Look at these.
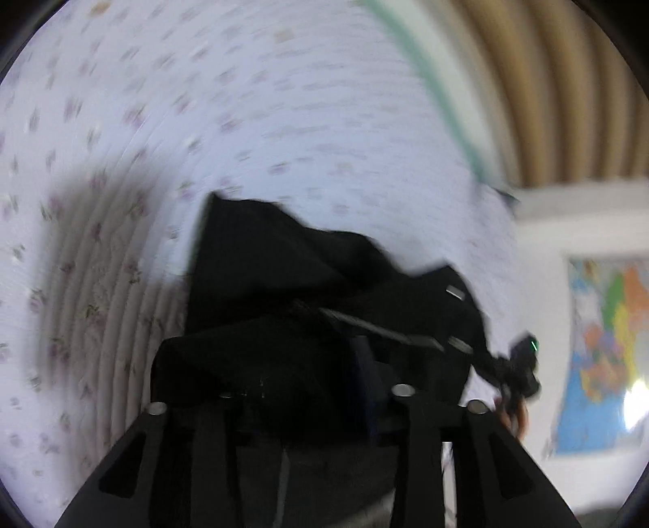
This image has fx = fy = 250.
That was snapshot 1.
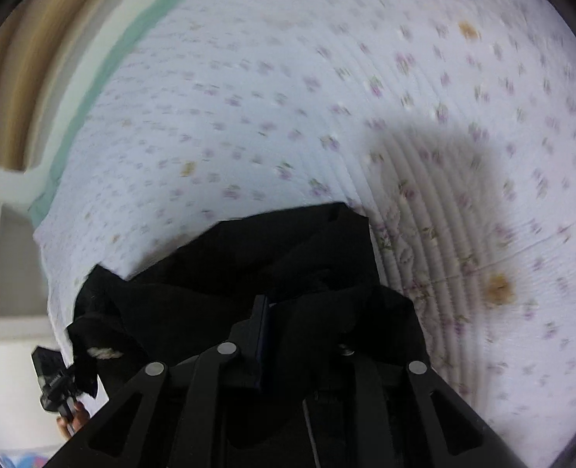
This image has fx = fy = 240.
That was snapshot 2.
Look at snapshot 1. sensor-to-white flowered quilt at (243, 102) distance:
7.2 inches
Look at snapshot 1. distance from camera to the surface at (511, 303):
28.4 inches
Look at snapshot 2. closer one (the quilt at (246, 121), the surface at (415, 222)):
the surface at (415, 222)
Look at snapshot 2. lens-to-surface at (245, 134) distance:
8.6 inches
